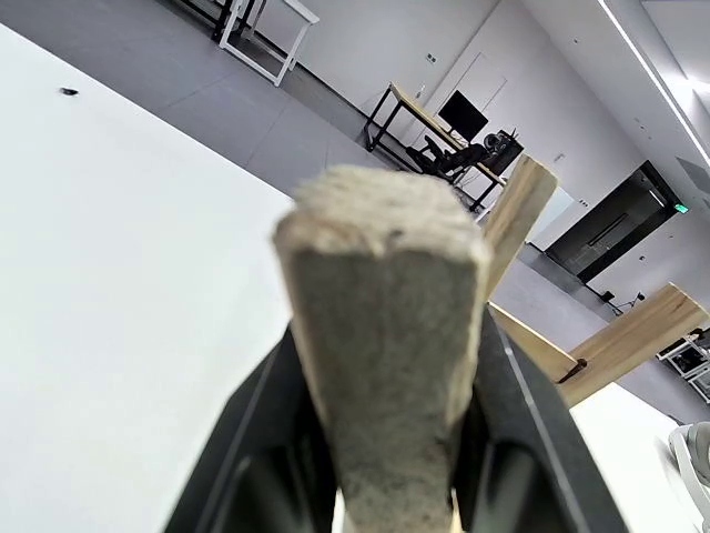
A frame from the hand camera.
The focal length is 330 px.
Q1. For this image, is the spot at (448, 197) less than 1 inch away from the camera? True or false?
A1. False

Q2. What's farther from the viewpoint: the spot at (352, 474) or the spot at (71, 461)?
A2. The spot at (71, 461)

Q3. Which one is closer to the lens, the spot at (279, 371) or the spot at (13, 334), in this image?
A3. The spot at (279, 371)

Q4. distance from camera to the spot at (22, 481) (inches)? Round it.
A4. 6 inches

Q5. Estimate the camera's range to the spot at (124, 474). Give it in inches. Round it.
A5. 7 inches

